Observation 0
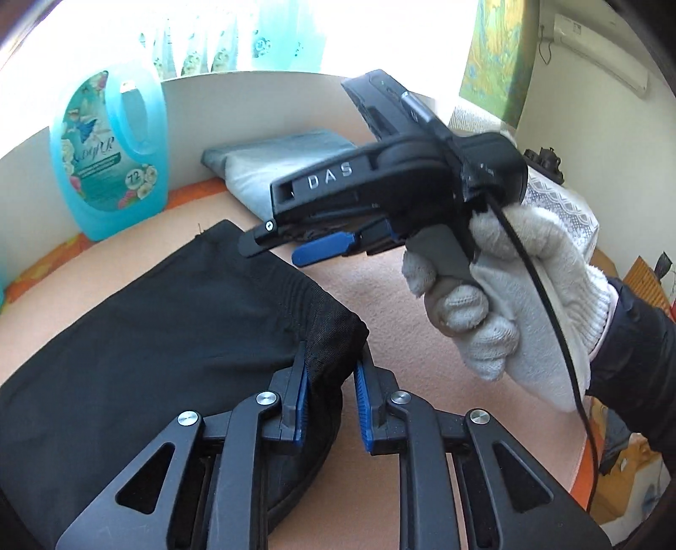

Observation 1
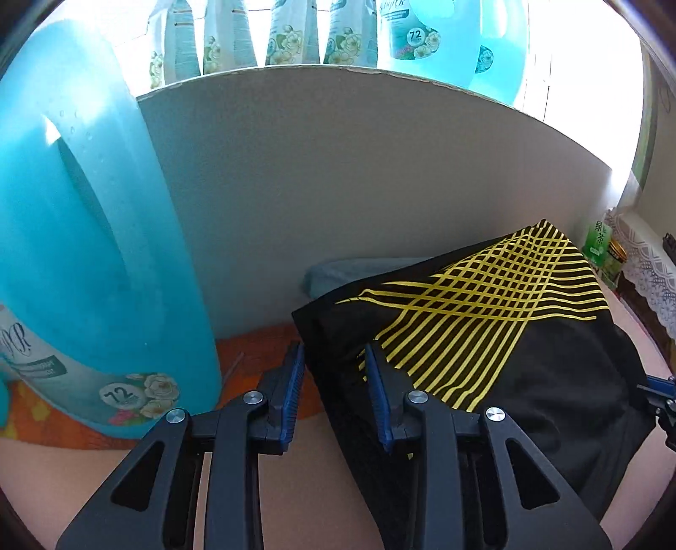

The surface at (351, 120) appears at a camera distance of 141 mm.
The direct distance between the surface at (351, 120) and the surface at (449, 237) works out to 155 mm.
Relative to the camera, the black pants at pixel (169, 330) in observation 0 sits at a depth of 167 mm.
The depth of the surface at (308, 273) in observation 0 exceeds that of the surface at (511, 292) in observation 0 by 129 mm.
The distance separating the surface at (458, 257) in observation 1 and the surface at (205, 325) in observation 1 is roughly 156 mm.
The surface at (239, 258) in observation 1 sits 176 mm from the camera.
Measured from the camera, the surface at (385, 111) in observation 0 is 127 mm away.
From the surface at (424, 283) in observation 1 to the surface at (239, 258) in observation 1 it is 125 mm.
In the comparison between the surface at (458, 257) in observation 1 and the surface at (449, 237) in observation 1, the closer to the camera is the surface at (458, 257) in observation 1.
